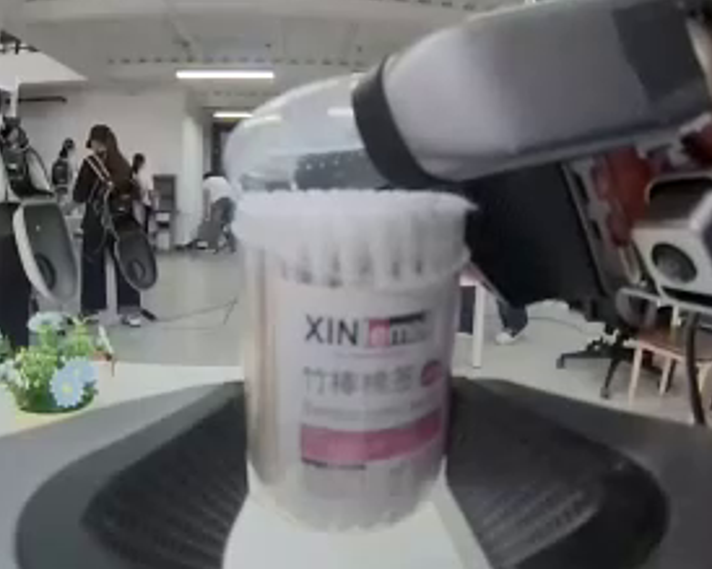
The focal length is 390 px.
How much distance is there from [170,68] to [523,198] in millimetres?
5074

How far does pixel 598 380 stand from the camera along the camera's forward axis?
214.1 cm

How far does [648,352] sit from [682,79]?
9.095ft

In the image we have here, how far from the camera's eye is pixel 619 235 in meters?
0.136

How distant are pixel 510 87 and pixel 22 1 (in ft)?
15.081

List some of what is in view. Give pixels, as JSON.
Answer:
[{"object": "cotton swab container", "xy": [349, 375]}, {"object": "lid", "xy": [289, 139]}]

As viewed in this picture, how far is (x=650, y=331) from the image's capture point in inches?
69.15

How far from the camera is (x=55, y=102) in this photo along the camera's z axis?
3.829m

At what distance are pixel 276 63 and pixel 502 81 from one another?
492.5cm

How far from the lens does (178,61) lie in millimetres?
3886

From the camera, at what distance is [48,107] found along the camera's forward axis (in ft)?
12.541

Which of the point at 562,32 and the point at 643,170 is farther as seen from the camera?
the point at 643,170

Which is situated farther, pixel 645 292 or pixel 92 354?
pixel 92 354

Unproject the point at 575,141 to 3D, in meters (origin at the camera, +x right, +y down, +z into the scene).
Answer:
(0.045, -0.027, 0.069)

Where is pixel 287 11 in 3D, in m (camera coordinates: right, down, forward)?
(-0.611, -2.458, 2.933)

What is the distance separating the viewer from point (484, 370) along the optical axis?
7.864ft

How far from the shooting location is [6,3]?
6.952 ft
